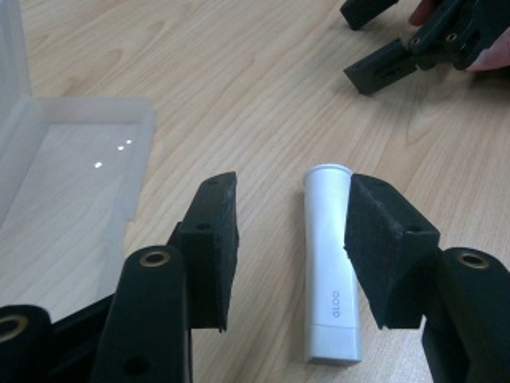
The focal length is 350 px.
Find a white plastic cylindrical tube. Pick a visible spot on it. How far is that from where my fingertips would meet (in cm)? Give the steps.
Where the fingertips would meet: pixel (292, 211), depth ≈ 11.2 cm
White plastic cylindrical tube: pixel (330, 267), depth ≈ 14.5 cm
Ahead = object depth − fingertip depth = 14.5 − 11.2 = 3.3 cm
Right of the fingertips ≈ 1.9 cm
Down from the fingertips ≈ 2.5 cm
Straight-line distance = √(ahead² + right² + down²) = √(3.3² + 1.9² + 2.5²) = 4.6 cm
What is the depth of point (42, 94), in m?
0.234
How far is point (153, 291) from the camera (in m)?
0.063
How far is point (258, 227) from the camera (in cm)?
17.8
